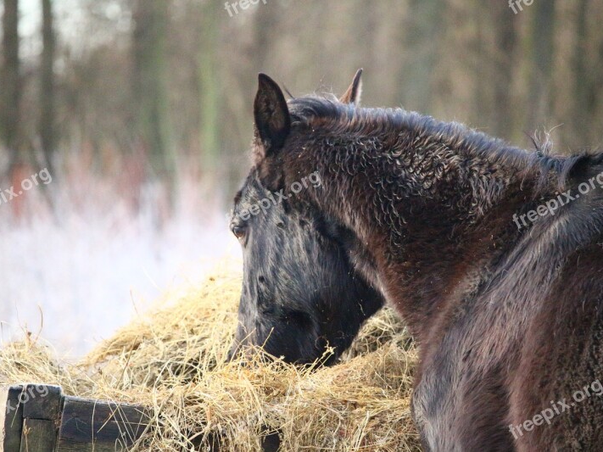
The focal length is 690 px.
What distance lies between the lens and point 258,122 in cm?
274

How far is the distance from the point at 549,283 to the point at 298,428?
105 centimetres

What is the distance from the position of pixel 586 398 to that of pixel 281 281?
52.5 inches

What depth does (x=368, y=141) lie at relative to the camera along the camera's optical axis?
2597 mm

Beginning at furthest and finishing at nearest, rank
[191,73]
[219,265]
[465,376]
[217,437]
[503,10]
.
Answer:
[191,73]
[503,10]
[219,265]
[217,437]
[465,376]

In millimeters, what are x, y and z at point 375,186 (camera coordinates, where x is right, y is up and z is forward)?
(270, 143, 2523)

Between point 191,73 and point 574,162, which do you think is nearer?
point 574,162

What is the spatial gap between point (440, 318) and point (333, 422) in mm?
624

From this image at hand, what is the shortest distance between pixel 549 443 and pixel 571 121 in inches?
416

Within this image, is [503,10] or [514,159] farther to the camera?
[503,10]

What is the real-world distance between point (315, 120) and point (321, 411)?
1.13 metres

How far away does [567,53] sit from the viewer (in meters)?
11.7

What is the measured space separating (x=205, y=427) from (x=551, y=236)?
1328mm

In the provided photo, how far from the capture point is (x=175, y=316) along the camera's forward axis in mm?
3689

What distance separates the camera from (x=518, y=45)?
1251 centimetres

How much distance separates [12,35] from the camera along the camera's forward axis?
34.4 feet

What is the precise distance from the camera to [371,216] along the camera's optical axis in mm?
2523

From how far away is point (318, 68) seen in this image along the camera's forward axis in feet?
50.9

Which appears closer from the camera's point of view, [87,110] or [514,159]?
[514,159]

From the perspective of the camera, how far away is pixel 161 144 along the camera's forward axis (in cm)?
1400

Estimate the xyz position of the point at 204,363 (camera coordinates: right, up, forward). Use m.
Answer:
(-0.44, -0.63, 3.15)

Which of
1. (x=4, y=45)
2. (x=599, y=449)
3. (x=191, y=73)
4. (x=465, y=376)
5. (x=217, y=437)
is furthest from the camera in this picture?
(x=191, y=73)

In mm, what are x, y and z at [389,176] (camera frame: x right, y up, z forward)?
(321, 179, 2510)
